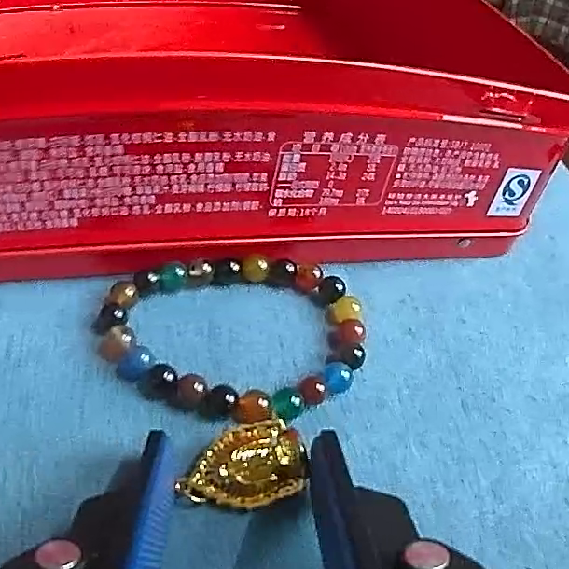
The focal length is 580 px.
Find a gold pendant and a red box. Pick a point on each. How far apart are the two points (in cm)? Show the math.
Gold pendant: pixel (251, 467), depth ≈ 12.1 cm
Red box: pixel (76, 89), depth ≈ 11.3 cm
Offset across the image ≈ 9.0 cm
Depth offset = 12.1 − 11.3 = 0.8 cm
Total distance = √(offset across the image² + depth offset²) = √(9.0² + 0.8²) = 9.0 cm
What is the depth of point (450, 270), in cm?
18.3
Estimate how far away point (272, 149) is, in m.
0.14
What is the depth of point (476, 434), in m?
0.14
